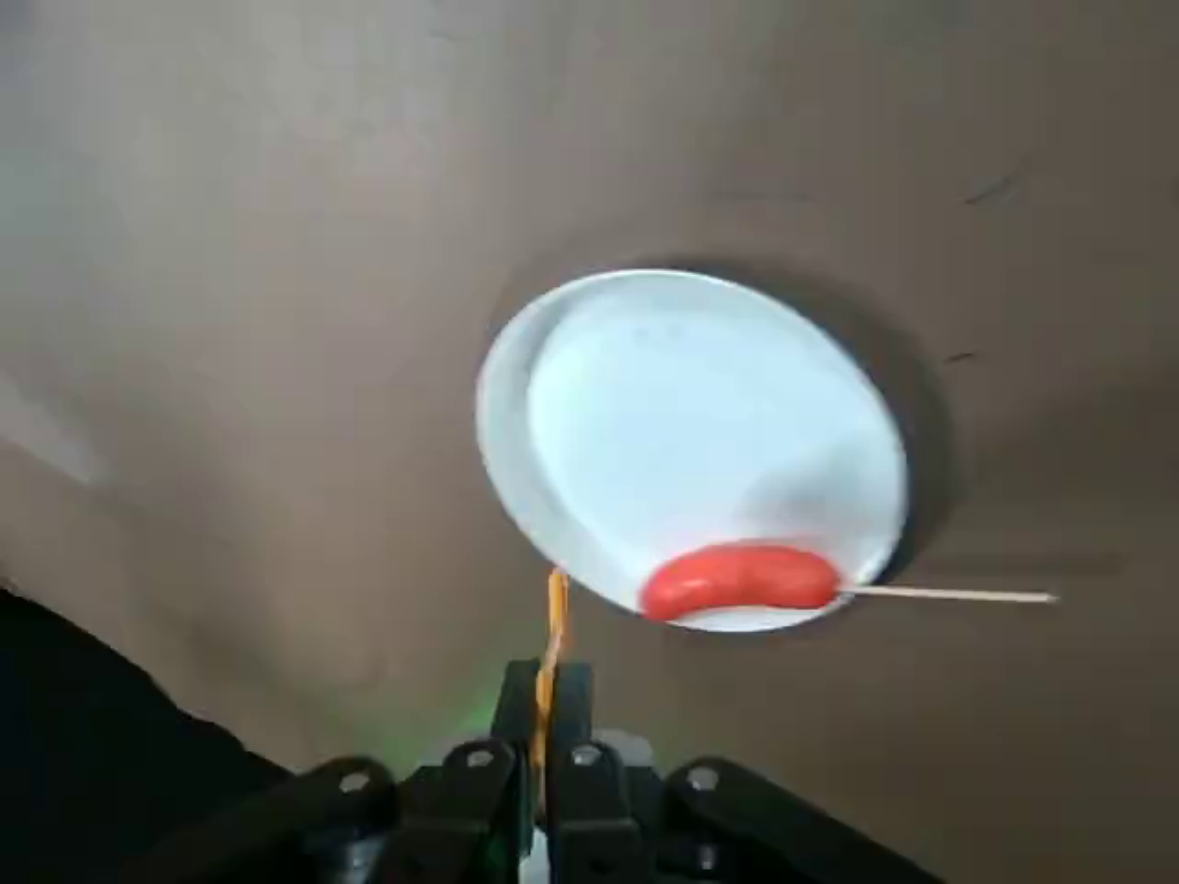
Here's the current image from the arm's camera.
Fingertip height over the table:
168 mm
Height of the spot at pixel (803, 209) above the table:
0 mm
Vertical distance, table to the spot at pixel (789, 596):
28 mm
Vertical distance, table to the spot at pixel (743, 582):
26 mm
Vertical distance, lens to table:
253 mm
